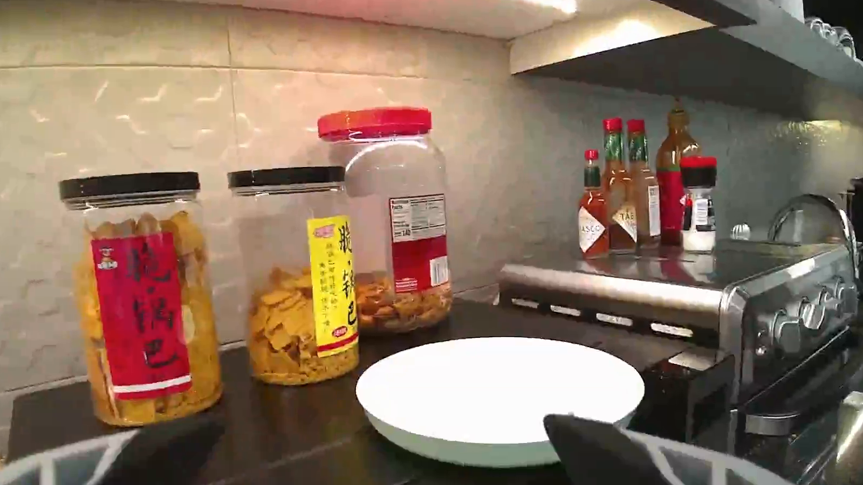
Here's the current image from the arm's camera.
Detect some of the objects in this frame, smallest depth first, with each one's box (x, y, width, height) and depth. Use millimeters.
snack jar with black lid: [59, 172, 163, 254], 339 mm
white plate: [357, 337, 288, 130], 365 mm
snack jar with black lid: [228, 165, 131, 220], 401 mm
plastic jar with red lid: [318, 107, 133, 228], 514 mm
seasoning bottle: [681, 155, 35, 97], 615 mm
seasoning bottle: [578, 149, 30, 109], 652 mm
seasoning bottle: [602, 117, 36, 134], 666 mm
seasoning bottle: [628, 119, 32, 126], 683 mm
seasoning bottle: [655, 99, 46, 146], 717 mm

